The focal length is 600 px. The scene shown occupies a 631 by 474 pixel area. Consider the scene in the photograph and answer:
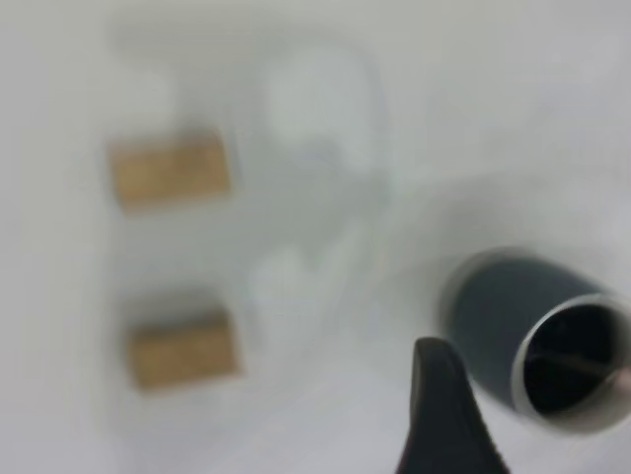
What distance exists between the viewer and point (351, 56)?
0.353 metres

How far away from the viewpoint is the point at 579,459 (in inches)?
17.14

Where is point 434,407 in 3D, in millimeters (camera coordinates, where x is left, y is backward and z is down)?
(-18, -95, 26)

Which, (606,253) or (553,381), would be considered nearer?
(553,381)

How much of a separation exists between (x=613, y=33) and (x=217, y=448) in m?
0.361

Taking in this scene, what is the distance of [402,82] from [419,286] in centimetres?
12.8

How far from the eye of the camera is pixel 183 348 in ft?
1.112

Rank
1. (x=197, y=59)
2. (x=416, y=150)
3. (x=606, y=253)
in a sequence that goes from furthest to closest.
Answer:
1. (x=606, y=253)
2. (x=416, y=150)
3. (x=197, y=59)

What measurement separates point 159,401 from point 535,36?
32.1 cm

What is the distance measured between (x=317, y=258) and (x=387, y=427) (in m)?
0.126

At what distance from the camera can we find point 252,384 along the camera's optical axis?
1.258ft

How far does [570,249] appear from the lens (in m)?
0.403

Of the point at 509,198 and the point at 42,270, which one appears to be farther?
the point at 509,198

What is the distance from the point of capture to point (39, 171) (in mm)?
336

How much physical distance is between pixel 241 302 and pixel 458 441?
0.294 meters

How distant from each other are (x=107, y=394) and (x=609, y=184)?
34.5 cm

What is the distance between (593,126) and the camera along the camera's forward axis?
389mm

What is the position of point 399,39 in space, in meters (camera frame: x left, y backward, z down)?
(-0.045, -0.356, -0.120)

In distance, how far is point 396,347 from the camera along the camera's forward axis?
1.294 feet

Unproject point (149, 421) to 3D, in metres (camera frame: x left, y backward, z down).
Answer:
(0.107, -0.376, 0.110)

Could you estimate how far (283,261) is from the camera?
0.371 meters

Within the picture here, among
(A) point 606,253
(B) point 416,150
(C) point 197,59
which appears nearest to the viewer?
(C) point 197,59
